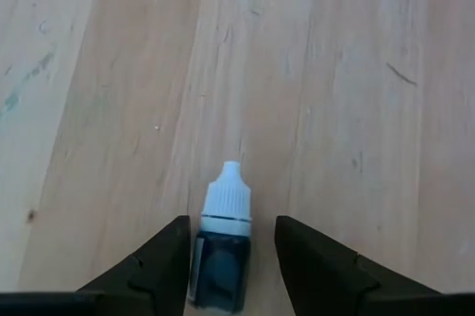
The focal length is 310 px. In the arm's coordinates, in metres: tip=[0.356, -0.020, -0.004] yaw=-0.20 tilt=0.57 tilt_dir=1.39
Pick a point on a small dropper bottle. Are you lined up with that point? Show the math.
Small dropper bottle: at (220, 259)
Spot straight below the gripper: (232, 226)
Error right in the image ≈ -0.005 m
Error up in the image ≈ -0.011 m
Image right, in the arm's axes = (cos(yaw), sin(yaw)) = (cos(-0.20), sin(-0.20)) = (0.980, -0.199)
Image up, in the arm's axes = (-sin(yaw), cos(yaw)) = (0.199, 0.980)
Move = error right · image right + error up · image up = -0.005 · (0.980, -0.199) + (-0.011) · (0.199, 0.980) = (-0.007, -0.010) m
New position = tip + move = (0.356, -0.020) + (-0.007, -0.010) = (0.349, -0.030) m
Length of the move = √((-0.007)² + (-0.010)²) = 0.012 m
Lined up (within 0.02 m)? 0.012 < 0.02, so yes
